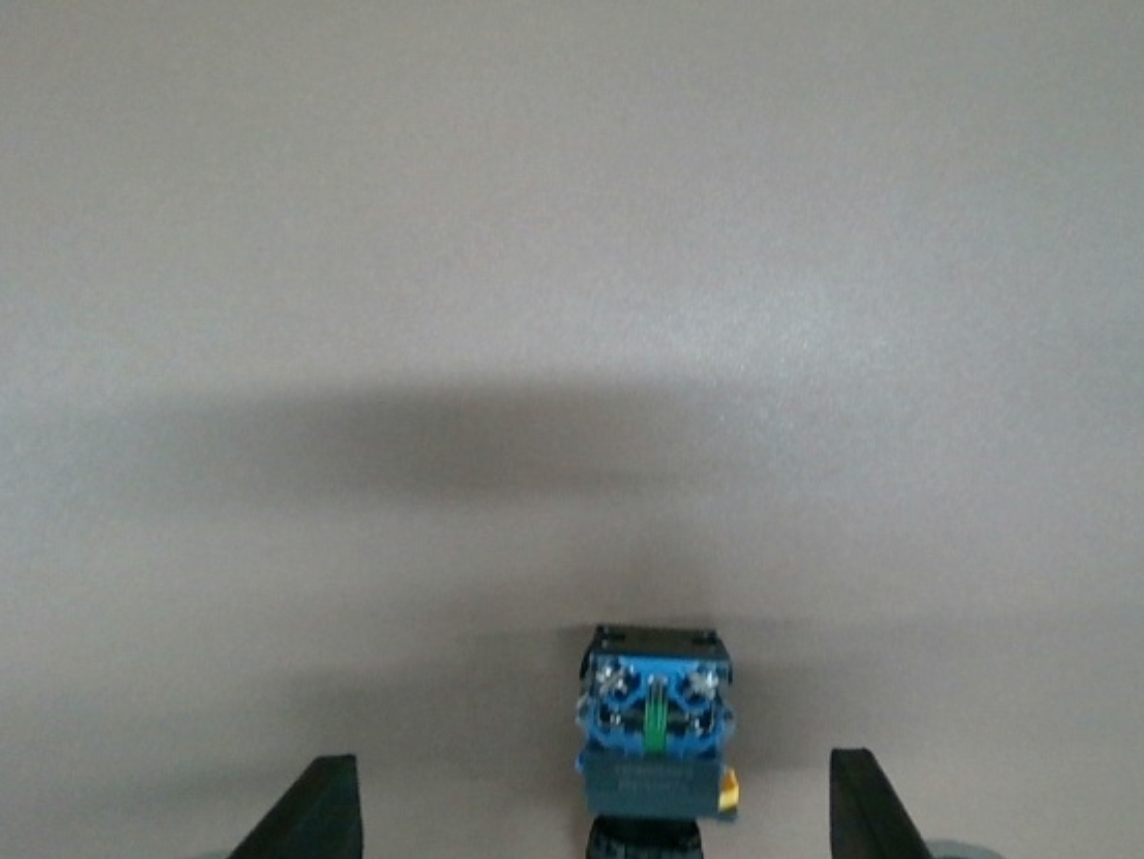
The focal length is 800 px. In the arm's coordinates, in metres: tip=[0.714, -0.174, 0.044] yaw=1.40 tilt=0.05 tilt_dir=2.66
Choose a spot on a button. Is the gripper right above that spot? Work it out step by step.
Button: pixel (650, 806)
Spot straight below the gripper: (598, 732)
Error right in the image ≈ 0.011 m
Error up in the image ≈ -0.018 m
Image right, in the arm's axes = (cos(yaw), sin(yaw)) = (cos(1.40), sin(1.40)) = (0.170, 0.985)
Image up, in the arm's axes = (-sin(yaw), cos(yaw)) = (-0.985, 0.170)
Move = error right · image right + error up · image up = 0.011 · (0.170, 0.985) + (-0.018) · (-0.985, 0.170) = (0.020, 0.008) m
Target = tip + move = (0.714, -0.174) + (0.020, 0.008) = (0.734, -0.166) m
Length of the move = √(0.020² + 0.008²) = 0.022 m
Lined up (within 0.02 m)? 0.022 ≥ 0.02, so no
